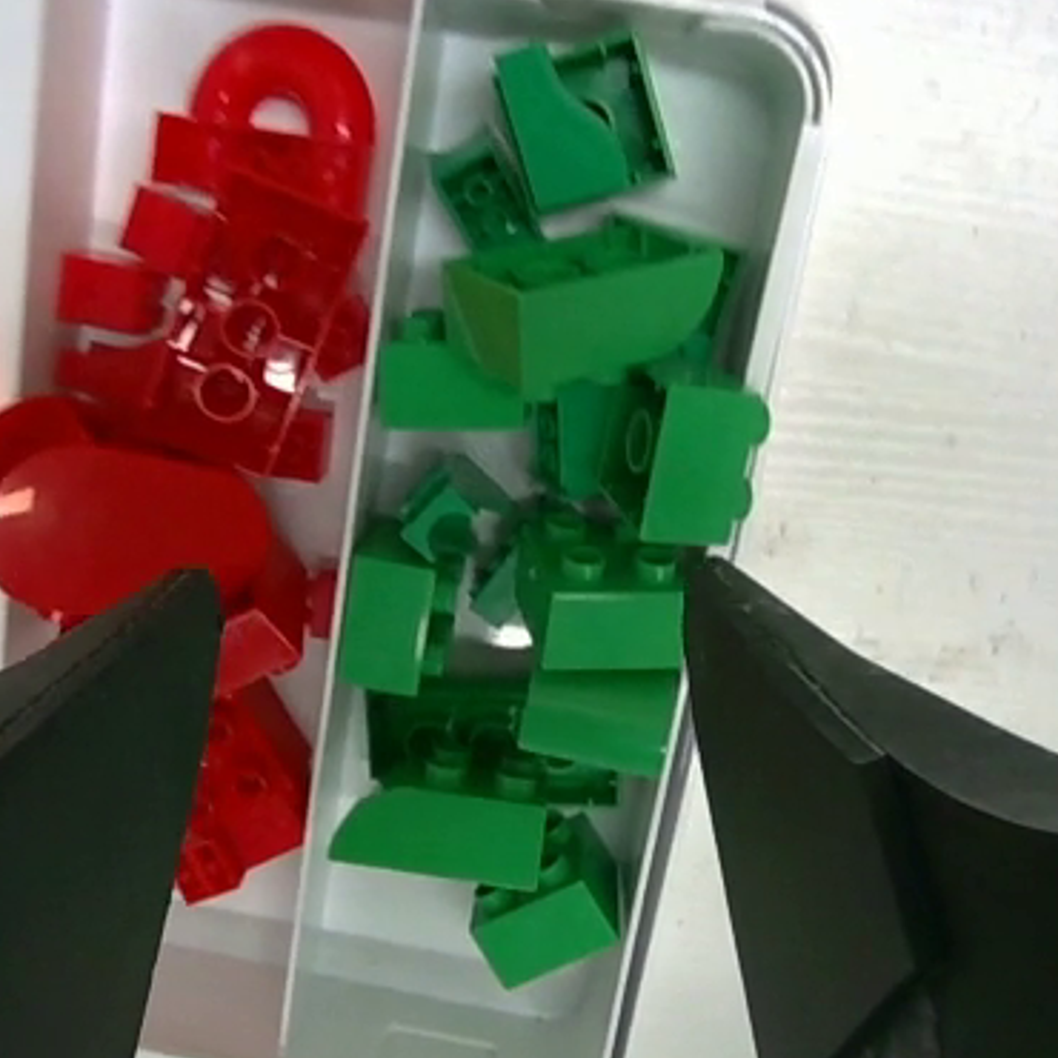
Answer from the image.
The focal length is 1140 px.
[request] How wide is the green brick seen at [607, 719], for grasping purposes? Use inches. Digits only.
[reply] 0.8
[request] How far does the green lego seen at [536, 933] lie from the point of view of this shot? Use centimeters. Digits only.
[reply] 26.9
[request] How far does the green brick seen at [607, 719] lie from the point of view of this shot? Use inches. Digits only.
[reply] 9.5
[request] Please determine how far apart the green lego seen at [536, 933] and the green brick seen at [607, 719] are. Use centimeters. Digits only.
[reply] 6.6
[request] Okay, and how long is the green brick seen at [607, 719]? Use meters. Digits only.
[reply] 0.031
